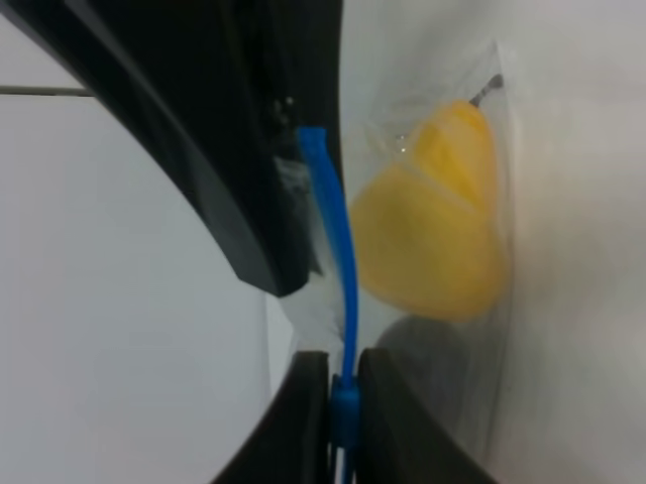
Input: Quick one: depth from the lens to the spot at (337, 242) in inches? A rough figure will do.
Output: 5in
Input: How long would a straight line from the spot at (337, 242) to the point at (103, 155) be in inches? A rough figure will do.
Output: 16in
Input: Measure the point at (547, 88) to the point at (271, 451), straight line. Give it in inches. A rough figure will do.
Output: 9in
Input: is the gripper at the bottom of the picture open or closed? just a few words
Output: looks mostly closed
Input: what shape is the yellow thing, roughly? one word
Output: rounded
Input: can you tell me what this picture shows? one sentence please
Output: a close-up from a gripper camera showing black parts and a thin blue strip in front of a yellow object in what looks like a clear plastic bag, against a pale background.
